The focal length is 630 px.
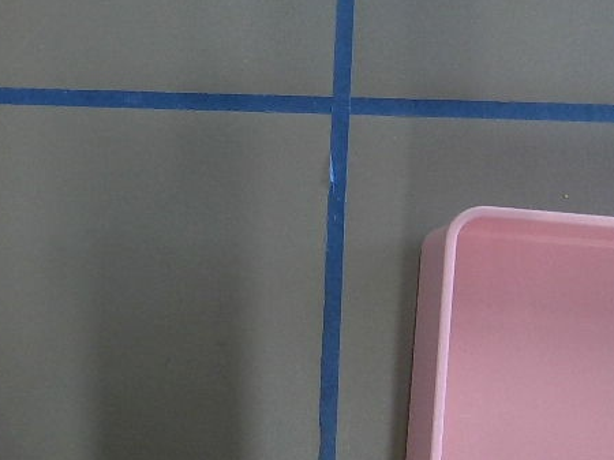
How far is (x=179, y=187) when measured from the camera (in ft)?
1.184

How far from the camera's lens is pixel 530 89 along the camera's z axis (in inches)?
14.18

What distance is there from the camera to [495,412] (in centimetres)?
36.0

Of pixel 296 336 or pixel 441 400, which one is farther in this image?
pixel 296 336

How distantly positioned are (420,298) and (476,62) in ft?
0.451

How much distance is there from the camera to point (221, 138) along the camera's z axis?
36.0 centimetres

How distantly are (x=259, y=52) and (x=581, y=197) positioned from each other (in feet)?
0.650

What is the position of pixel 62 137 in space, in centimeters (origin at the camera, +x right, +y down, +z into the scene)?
(-14.4, -5.4, 36.0)

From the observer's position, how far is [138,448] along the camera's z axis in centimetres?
36.3

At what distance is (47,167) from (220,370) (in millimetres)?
156

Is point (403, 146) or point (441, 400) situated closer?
point (441, 400)

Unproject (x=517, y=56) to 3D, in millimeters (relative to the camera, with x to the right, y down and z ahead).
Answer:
(118, -98, 360)

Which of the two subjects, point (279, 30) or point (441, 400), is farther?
point (279, 30)

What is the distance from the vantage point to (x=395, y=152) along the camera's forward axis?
1.183 ft

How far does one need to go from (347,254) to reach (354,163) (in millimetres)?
52

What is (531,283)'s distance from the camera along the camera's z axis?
1.180ft

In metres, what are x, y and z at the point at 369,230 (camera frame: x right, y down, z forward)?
(0.035, 0.000, 0.361)

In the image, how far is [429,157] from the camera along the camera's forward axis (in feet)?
1.183

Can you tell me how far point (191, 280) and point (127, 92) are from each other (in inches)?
4.57

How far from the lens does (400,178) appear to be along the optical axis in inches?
14.20

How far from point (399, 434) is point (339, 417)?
0.035 m
